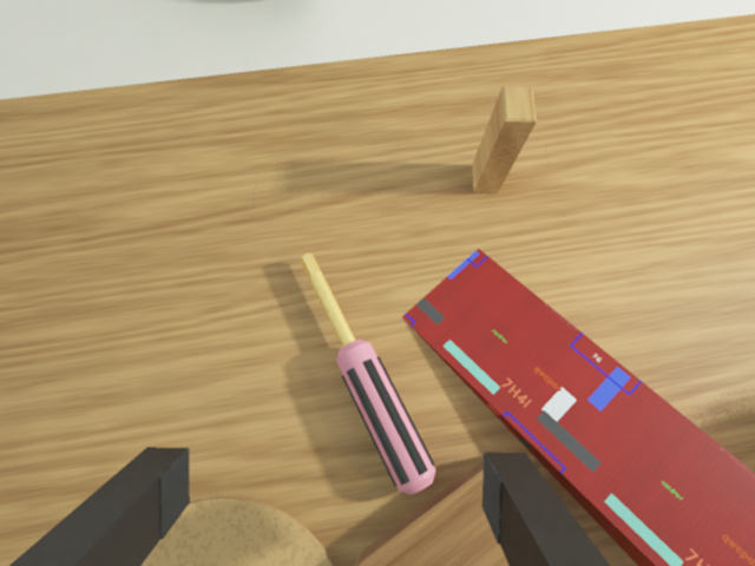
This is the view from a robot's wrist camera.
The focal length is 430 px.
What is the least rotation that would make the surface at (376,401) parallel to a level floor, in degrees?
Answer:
8°
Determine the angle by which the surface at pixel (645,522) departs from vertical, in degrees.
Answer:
81°
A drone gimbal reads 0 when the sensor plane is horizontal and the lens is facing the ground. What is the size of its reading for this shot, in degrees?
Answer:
19°
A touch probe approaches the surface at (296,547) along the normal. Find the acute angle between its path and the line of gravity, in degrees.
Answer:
0°
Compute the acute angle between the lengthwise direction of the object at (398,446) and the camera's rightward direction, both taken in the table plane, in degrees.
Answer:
63°
